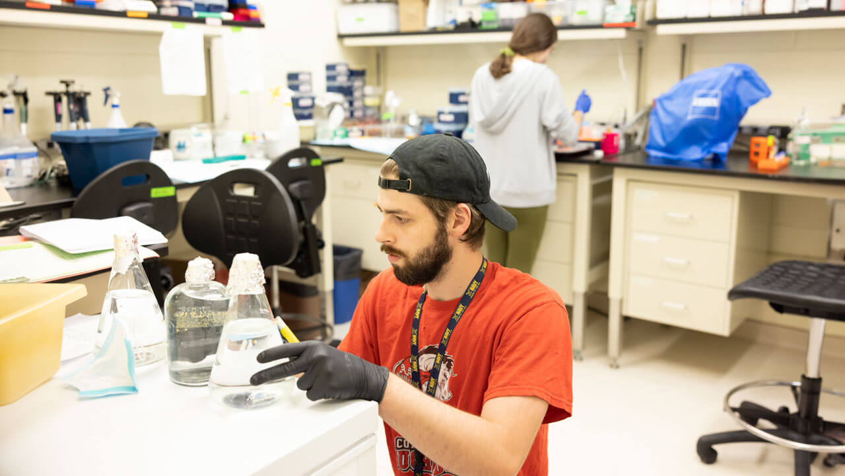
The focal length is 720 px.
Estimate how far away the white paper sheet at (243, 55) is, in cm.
349.6
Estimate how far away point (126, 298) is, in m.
1.06
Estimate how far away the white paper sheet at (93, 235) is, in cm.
163.2
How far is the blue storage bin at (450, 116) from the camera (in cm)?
389.5
